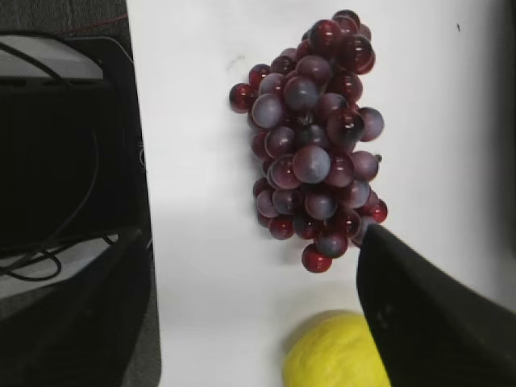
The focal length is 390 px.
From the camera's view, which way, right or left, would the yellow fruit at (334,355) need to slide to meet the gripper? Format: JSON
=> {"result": "left"}
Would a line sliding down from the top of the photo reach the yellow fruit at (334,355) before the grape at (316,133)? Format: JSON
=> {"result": "no"}
